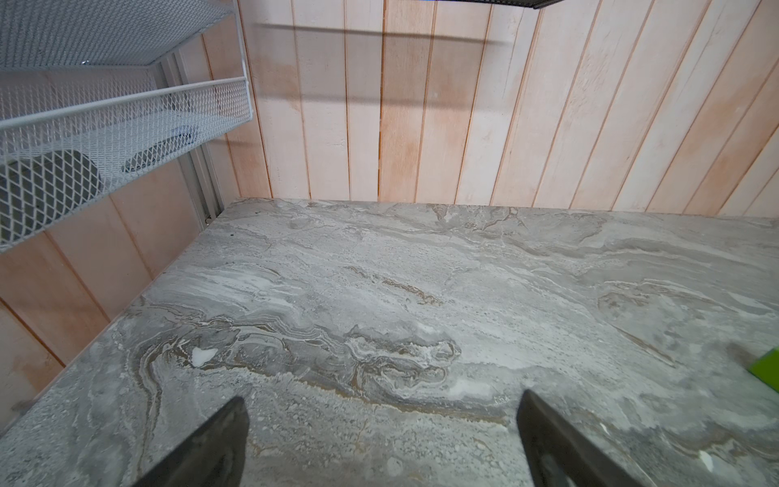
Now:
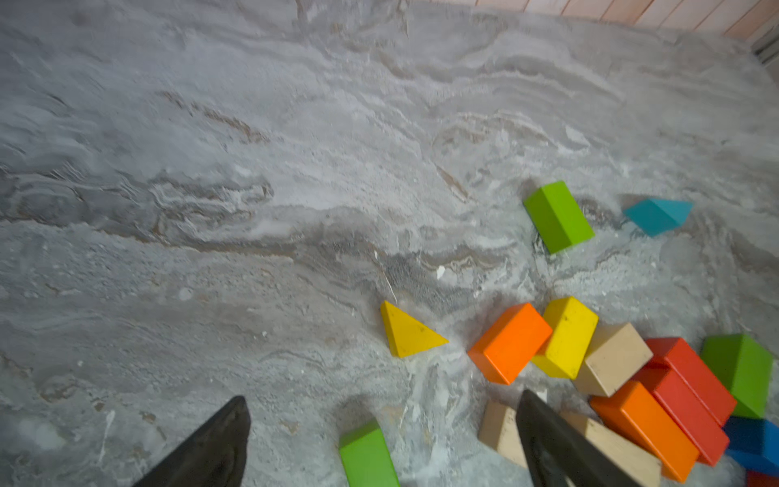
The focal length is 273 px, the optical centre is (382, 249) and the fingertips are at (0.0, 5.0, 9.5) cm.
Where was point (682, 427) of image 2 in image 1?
out of view
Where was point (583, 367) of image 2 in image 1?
out of view
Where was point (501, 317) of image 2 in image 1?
out of view
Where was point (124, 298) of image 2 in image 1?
[327, 466]
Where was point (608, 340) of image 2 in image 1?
out of view
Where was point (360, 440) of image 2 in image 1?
out of view
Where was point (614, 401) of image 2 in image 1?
out of view
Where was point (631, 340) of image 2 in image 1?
out of view
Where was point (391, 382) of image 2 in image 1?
out of view
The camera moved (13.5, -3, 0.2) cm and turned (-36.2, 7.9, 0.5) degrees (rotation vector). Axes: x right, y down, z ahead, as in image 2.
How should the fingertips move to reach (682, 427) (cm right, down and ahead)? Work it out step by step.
Same point in image 1: out of view, so can't triangulate
Estimated depth ≈ 20.6 cm
Right of the camera ≈ 22.8 cm
Down from the camera ≈ 12.6 cm
From the fingertips = (right, down, depth) - fingertips = (22.8, 12.6, 20.6) - (0.0, 5.0, 9.5) = (22.8, 7.6, 11.1) cm
Between the fingers? no
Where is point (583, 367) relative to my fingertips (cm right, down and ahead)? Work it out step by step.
Same point in image 1: out of view, so can't triangulate
Estimated depth ≈ 21.7 cm
Right of the camera ≈ 16.0 cm
Down from the camera ≈ 8.8 cm
From the fingertips = (right, down, depth) - fingertips = (16.0, 8.8, 21.7) - (0.0, 5.0, 9.5) = (16.0, 3.8, 12.2) cm
Between the fingers? no
